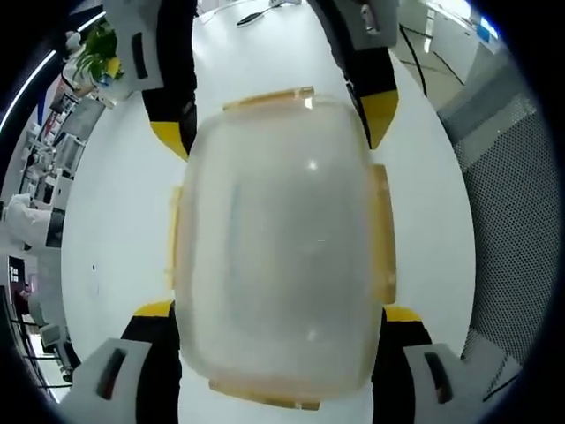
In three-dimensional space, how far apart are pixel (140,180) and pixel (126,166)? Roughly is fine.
Around 9 cm.
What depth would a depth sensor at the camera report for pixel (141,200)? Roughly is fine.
Somewhere near 22 cm.
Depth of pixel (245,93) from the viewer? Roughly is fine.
I'd estimate 21 cm.
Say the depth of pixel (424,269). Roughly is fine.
That's 12 cm.
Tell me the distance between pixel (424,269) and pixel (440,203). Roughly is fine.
Roughly 6 cm.
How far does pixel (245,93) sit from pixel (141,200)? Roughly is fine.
About 21 cm.
